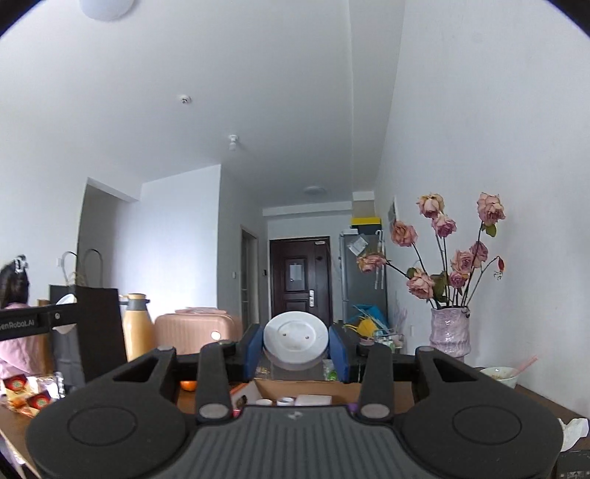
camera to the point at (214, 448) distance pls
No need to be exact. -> approximately 4 centimetres
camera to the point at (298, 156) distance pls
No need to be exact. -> approximately 312 centimetres
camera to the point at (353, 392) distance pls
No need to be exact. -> approximately 64 centimetres
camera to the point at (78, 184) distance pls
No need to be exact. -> approximately 227 centimetres
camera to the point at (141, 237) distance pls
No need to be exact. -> approximately 332 centimetres
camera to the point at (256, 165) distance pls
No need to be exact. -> approximately 331 centimetres
